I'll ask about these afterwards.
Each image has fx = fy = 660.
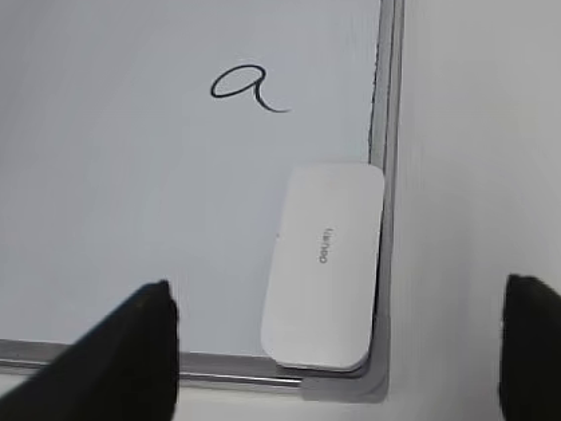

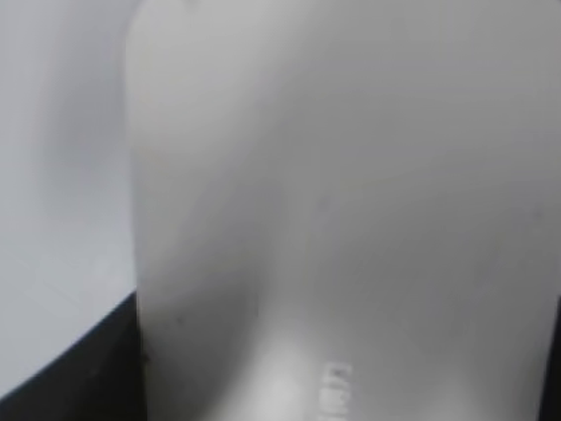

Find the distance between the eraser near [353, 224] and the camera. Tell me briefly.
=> The depth is 9.8 centimetres.
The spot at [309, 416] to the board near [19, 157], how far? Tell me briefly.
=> 8.2 centimetres
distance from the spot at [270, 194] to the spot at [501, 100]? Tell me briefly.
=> approx 3.6 centimetres
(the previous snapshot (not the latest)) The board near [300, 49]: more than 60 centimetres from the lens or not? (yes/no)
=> no
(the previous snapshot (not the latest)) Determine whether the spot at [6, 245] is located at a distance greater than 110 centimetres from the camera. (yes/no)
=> no
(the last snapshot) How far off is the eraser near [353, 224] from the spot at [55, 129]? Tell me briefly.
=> About 7.3 centimetres, straight-line.
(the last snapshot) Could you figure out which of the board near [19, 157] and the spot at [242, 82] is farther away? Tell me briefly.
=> Looks like the board near [19, 157].
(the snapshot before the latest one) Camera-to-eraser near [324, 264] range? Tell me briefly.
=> 38.2 centimetres.
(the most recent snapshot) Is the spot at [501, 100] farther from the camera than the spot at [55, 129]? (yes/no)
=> no
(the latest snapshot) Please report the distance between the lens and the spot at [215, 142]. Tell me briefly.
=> The spot at [215, 142] sits about 9.7 centimetres away.
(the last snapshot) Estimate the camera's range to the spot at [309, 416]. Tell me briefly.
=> 10.8 centimetres, roughly.
